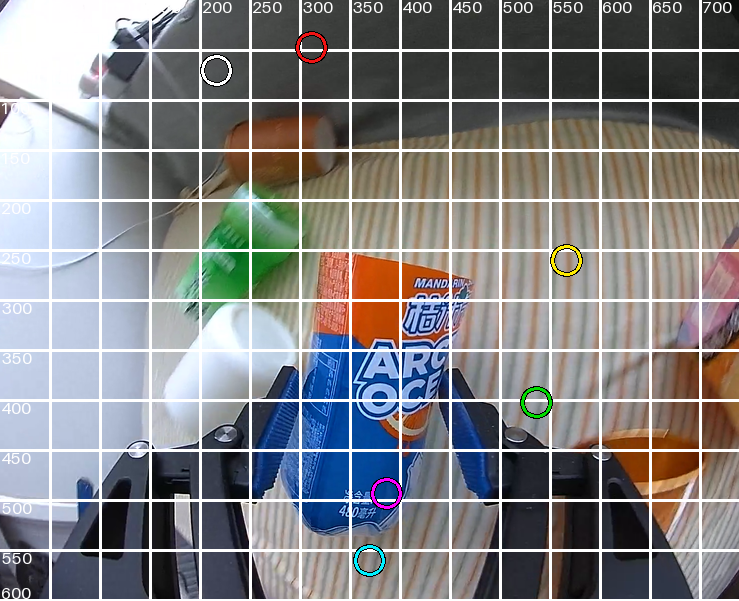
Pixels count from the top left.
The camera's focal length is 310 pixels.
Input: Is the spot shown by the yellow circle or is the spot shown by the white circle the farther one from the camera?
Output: the spot shown by the white circle
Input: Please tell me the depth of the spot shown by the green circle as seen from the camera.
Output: around 5.1 in
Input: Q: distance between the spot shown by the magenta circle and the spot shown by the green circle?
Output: around 3.4 in
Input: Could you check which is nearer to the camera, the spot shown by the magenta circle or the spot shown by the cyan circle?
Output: the spot shown by the magenta circle
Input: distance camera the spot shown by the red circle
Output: around 6.5 in
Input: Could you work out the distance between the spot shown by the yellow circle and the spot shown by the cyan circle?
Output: around 8.4 in
